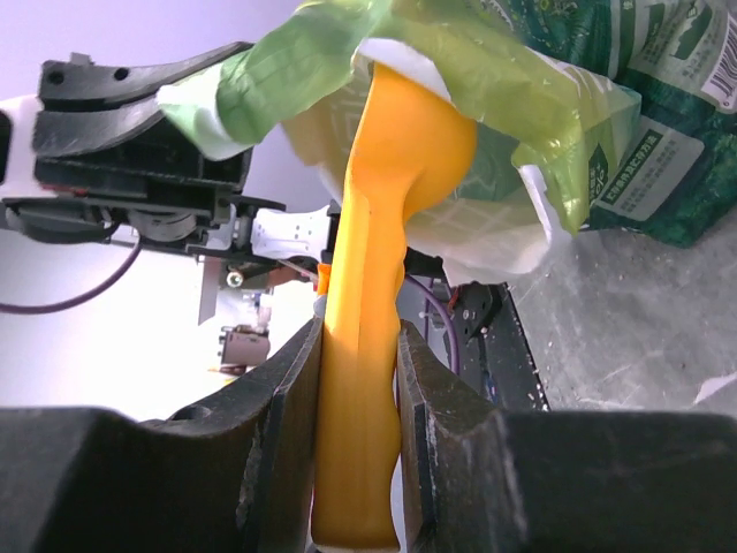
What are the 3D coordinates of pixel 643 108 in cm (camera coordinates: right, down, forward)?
(11.7, -7.2, 19.6)

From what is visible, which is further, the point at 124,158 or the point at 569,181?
the point at 124,158

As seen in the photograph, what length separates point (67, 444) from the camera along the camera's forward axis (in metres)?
0.032

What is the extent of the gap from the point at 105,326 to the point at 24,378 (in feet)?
2.064

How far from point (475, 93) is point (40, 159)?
0.211 metres

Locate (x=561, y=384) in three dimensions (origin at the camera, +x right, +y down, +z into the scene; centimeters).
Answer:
(12.9, 7.7, 31.5)

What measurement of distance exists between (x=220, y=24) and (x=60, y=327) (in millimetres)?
3358

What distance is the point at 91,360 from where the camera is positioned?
10.431 feet

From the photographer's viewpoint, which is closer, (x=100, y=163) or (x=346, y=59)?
(x=346, y=59)

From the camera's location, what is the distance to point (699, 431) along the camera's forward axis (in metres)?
0.033

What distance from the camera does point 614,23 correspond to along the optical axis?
0.184 meters

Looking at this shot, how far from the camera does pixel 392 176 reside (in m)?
0.156

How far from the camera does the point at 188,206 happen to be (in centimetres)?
25.8

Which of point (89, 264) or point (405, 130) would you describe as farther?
point (89, 264)

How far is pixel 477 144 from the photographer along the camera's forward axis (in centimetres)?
17.7

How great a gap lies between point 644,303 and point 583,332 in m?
0.053

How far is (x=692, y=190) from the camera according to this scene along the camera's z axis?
0.671 ft

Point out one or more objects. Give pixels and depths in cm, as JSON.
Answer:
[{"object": "yellow-orange scoop", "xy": [397, 138], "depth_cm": 15.8}]
